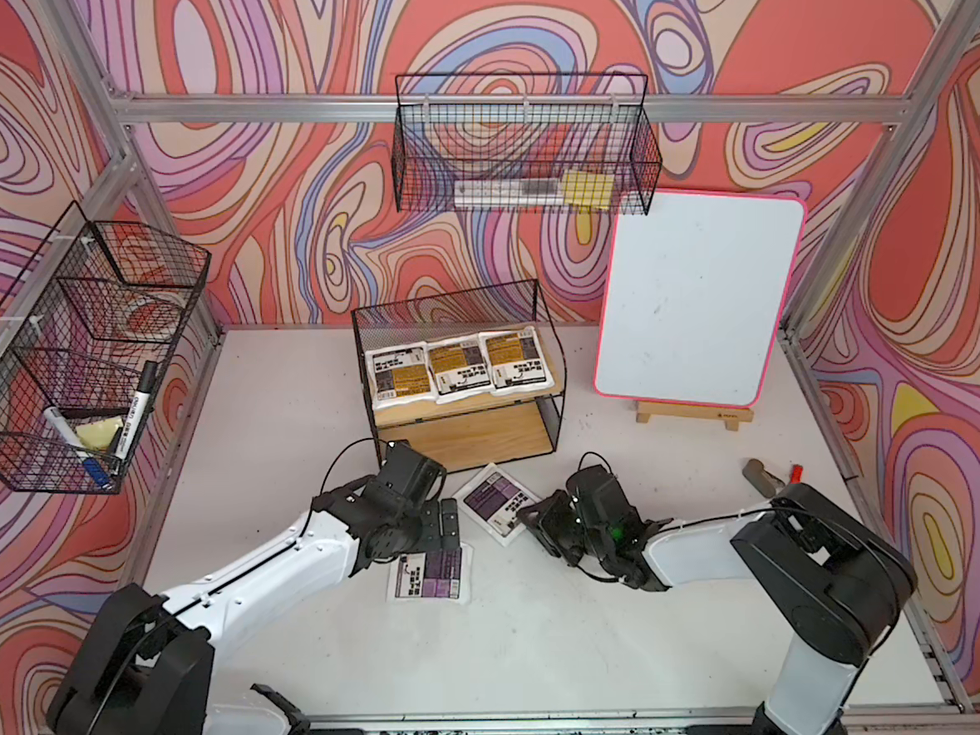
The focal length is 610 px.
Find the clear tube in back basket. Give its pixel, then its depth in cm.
(480, 192), 83.1 cm
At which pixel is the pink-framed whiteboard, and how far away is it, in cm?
(694, 309), 96.9 cm
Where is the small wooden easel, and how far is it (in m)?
(731, 416), 1.030 m
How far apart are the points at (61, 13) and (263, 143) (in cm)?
28.7
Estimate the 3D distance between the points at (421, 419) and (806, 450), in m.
0.681
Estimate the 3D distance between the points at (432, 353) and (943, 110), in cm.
82.1
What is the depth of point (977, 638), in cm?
82.4
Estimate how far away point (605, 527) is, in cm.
74.8
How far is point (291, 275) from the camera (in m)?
1.169
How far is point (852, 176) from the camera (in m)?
1.026
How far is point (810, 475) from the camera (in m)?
1.009
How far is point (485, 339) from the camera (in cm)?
95.8
